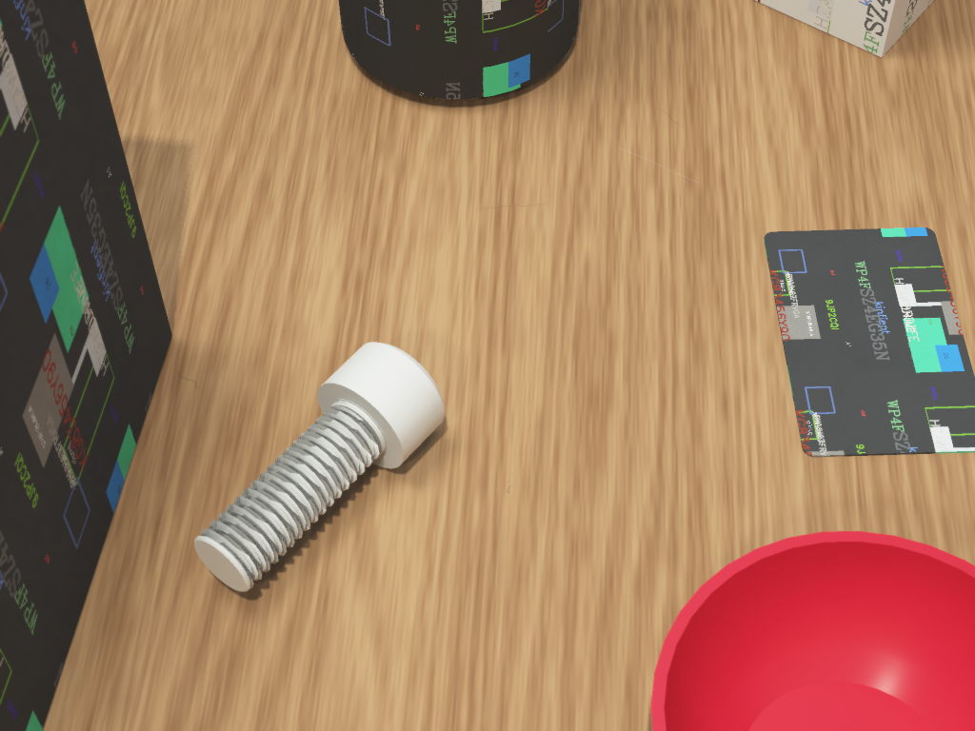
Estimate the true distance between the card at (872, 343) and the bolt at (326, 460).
Around 16.9 centimeters.

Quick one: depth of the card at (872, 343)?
The depth is 47.5 centimeters.

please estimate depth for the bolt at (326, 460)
Maybe 42.4 centimeters.

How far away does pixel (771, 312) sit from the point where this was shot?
48.3 centimeters, roughly.

